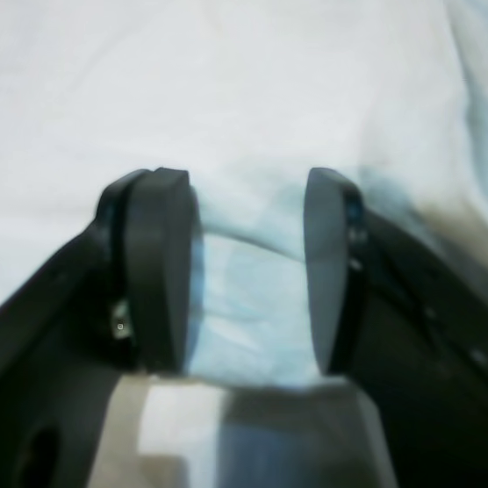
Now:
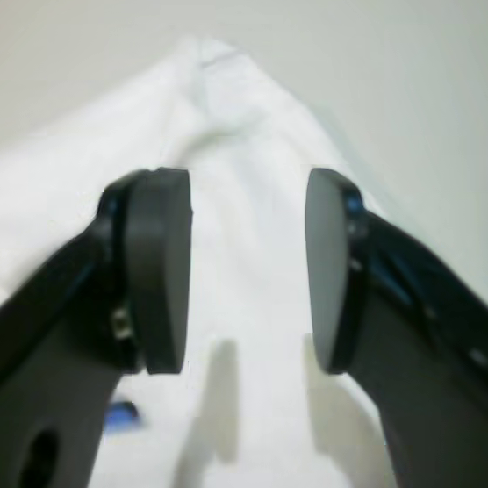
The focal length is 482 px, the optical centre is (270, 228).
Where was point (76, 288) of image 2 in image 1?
on the gripper
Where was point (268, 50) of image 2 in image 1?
out of view
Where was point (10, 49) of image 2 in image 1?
out of view
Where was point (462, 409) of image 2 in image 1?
on the gripper
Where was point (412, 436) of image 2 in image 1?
on the gripper
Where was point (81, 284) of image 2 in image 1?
on the gripper
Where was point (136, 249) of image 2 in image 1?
on the gripper
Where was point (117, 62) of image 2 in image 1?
out of view
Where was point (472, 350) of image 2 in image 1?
on the gripper
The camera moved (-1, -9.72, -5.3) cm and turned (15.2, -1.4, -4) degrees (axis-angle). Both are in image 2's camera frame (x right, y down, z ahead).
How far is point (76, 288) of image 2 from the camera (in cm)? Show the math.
Match in image 1: it moves with the camera, so can't triangulate
Depth ≈ 7.8 cm
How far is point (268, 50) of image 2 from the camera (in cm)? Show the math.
Match in image 1: out of view, so can't triangulate
Depth ≈ 28.6 cm
